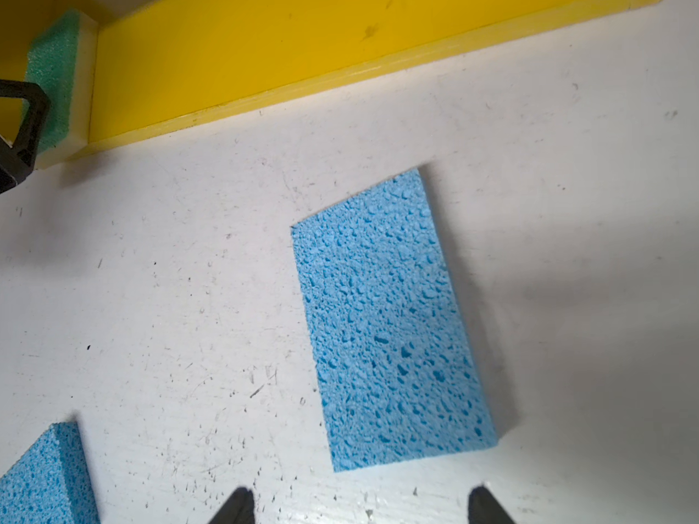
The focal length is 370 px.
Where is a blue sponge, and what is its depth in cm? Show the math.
Location: (404, 407)
Endpoints: (342, 202), (417, 458)
Apparent span = √((417 − 342)² + (458 − 202)²) = 267 px
Physical span ≈ 11.8 cm
Distance = focal length × physical span ÷ apparent span = 370 × 11.8 ÷ 267 = 16.4 cm
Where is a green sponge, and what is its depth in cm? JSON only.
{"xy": [60, 69], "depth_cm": 30.7}
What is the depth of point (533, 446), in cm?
15.1
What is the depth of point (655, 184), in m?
0.145
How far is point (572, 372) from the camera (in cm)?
14.8
